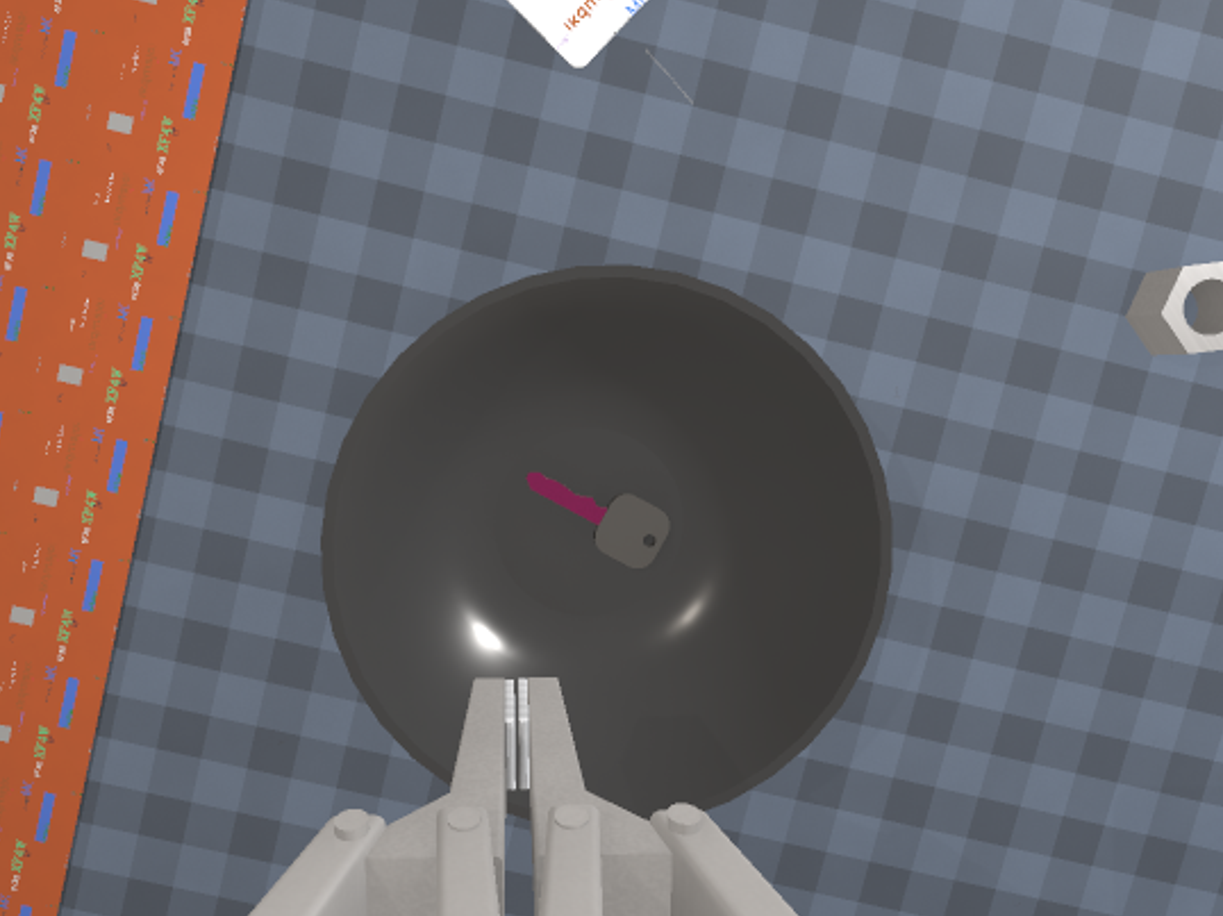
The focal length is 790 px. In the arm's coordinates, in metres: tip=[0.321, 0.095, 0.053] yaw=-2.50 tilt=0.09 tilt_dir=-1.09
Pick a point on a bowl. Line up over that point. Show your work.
Bowl: at (530, 571)
Spot straight below the gripper: (510, 586)
Gap right in the picture: about 0.006 m
Gap up in the picture: about 0.004 m
Picture right, in the arm's axes = (cos(yaw), sin(yaw)) = (cos(-2.50), sin(-2.50)) = (-0.801, -0.598)
Picture up, in the arm's axes = (-sin(yaw), cos(yaw)) = (0.598, -0.801)
Move = gap right * picture right + gap up * picture up = 0.006 * (-0.801, -0.598) + 0.004 * (0.598, -0.801) = (-0.002, -0.007) m
Goal = tip + move = (0.321, 0.095) + (-0.002, -0.007) = (0.319, 0.088) m
Distance to move = sqrt((-0.002)^2 + (-0.007)^2) = 0.007 m
Already lined up (within 0.02 m)? 0.007 < 0.02, so yes
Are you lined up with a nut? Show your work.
Nut: at (1212, 317)
Spot straight below the gripper: (510, 586)
Gap right in the picture: about 0.214 m
Gap up in the picture: about 0.080 m
Picture right, in the arm's axes = (cos(yaw), sin(yaw)) = (cos(-2.50), sin(-2.50)) = (-0.801, -0.598)
Picture up, in the arm's axes = (-sin(yaw), cos(yaw)) = (0.598, -0.801)
Move = gap right * picture right + gap up * picture up = 0.214 * (-0.801, -0.598) + 0.080 * (0.598, -0.801) = (-0.124, -0.192) m
Goal = tip + move = (0.321, 0.095) + (-0.124, -0.192) = (0.197, -0.097) m
Distance to move = sqrt((-0.124)^2 + (-0.192)^2) = 0.229 m
Lined up (within 0.02 m)? 0.229 >= 0.02, so no
